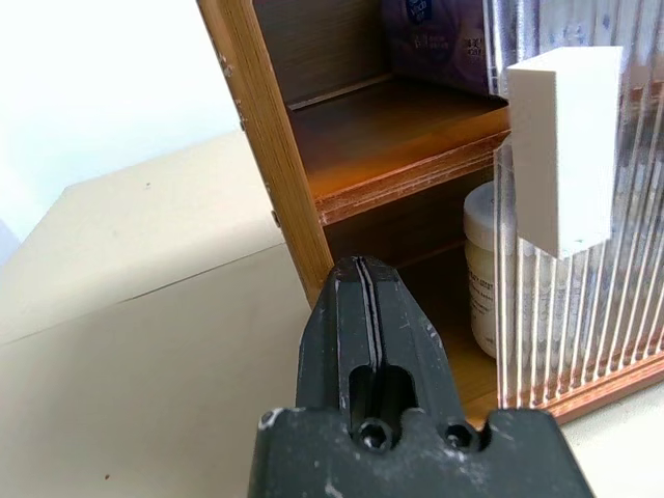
> depth from camera for pixel (366,166)
Write numbers in words.
thirteen centimetres
> Range to pixel (412,354)? Write numbers in words.
seven centimetres
> depth of pixel (533,122)
Write numbers in words.
nine centimetres
> what is distance of pixel (652,216) to the camera
Write numbers in words.
thirteen centimetres
> What is the direct line distance between pixel (578,374) and pixel (533,311)? Write numbers in words.
five centimetres
> distance from camera to pixel (527,33)? Write numbers in words.
eleven centimetres
> What is the distance between the camera and pixel (578,374)? Write numbers in words.
seventeen centimetres
> How far away from the viewer does pixel (533,311) sit? Write numbers in words.
fourteen centimetres
